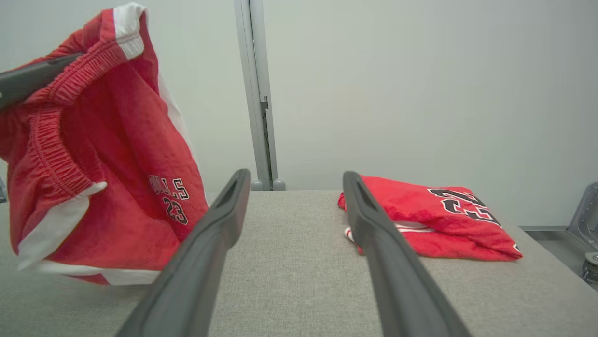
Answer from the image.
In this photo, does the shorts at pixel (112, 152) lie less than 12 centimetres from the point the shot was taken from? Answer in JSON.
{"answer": false}

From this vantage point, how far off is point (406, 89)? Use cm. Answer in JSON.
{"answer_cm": 60.5}

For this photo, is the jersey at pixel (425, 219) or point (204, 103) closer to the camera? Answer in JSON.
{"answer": "jersey at pixel (425, 219)"}

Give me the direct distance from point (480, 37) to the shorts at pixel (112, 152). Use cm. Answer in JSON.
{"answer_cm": 75.5}

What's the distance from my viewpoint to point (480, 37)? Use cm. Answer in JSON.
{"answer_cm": 54.2}

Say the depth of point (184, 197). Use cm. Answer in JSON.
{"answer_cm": 24.6}

